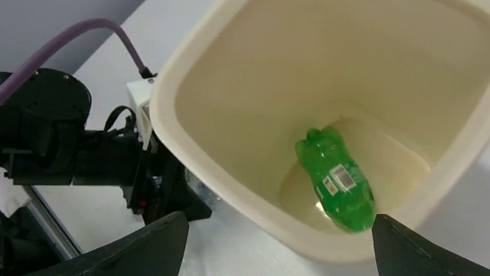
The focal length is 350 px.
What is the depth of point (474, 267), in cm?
8.8
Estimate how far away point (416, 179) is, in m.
0.443
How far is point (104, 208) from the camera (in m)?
0.544
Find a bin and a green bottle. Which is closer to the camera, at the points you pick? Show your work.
Bin: pixel (412, 56), depth ≈ 30.6 cm
Green bottle: pixel (342, 187), depth ≈ 39.4 cm
Compare the depths: 30.6 < 39.4
Closer to the camera: bin
